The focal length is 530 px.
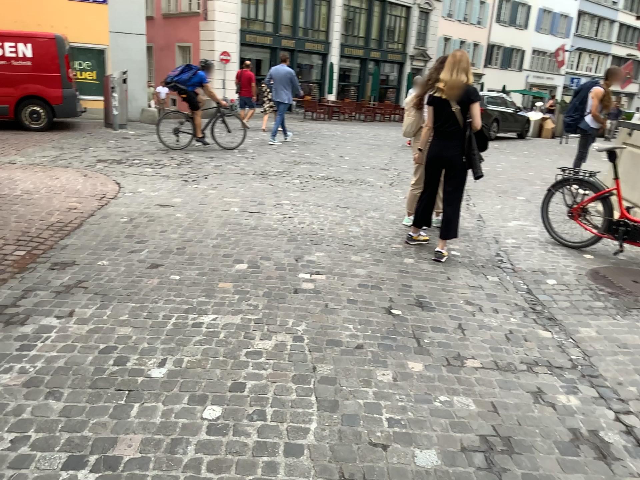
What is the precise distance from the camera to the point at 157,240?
453 centimetres

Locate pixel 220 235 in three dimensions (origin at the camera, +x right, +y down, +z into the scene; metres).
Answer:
(-0.85, -0.05, 4.77)

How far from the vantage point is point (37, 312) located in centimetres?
315

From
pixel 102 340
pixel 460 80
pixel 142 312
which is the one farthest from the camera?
pixel 460 80

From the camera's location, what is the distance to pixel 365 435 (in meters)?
2.23

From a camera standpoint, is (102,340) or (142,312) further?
(142,312)

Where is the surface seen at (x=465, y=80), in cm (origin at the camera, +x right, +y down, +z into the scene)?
(120, -128, 424)

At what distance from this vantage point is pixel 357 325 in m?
3.22

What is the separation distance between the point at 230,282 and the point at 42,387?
151cm

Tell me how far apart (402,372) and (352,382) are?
30cm

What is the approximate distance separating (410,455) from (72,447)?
1.32 m

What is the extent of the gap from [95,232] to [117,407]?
2715mm

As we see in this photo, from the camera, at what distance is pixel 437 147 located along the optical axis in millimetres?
4391

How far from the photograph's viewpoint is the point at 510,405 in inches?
99.8

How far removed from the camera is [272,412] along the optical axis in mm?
2328

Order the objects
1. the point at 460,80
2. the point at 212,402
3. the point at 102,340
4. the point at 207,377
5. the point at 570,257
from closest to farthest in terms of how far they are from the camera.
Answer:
the point at 212,402
the point at 207,377
the point at 102,340
the point at 460,80
the point at 570,257

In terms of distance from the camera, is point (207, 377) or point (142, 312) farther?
point (142, 312)

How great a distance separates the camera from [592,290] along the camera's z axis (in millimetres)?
4062

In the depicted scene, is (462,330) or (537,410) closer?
(537,410)

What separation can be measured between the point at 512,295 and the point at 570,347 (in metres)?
0.76

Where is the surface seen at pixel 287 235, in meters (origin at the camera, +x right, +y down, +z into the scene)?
(-0.25, -0.05, 4.86)

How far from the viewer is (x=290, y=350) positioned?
286 cm

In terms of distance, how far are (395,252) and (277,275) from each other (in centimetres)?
119
